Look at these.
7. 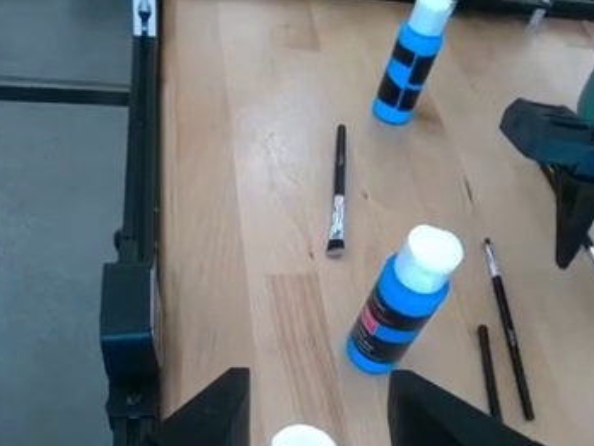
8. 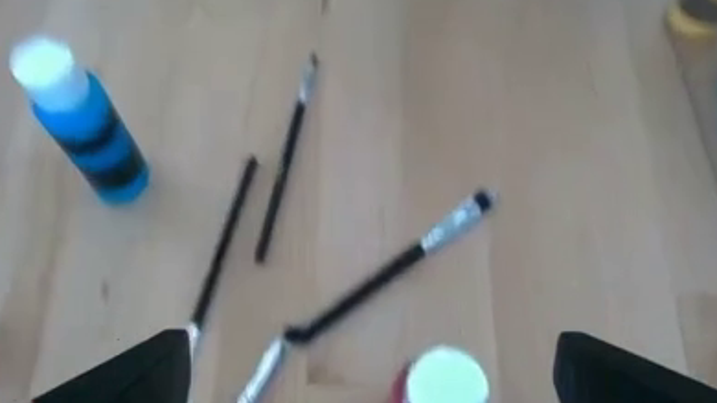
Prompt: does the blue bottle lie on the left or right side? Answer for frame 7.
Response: right

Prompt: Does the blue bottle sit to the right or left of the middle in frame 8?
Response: left

